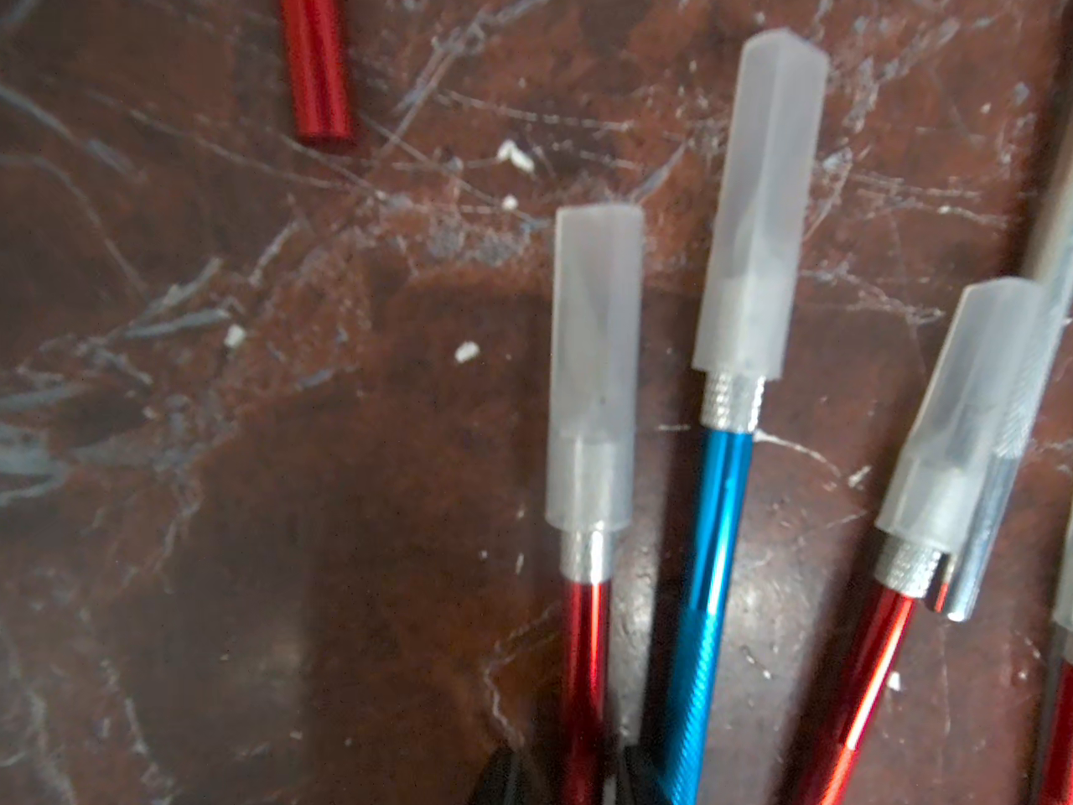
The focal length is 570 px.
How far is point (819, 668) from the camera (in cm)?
10.4
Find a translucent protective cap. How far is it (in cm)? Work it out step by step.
Position in the image: (752, 272)
Edge pixels: (720, 196), (805, 210)
Size in the image = sqrt((805 - 720)^2 + (210 - 196)^2) = 86 px
Real size ≈ 1.2 cm
Depth = focal length * real size / size in the image = 570 * 1.2 / 86 = 8.0 cm
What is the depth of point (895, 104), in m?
0.086
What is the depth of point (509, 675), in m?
0.093
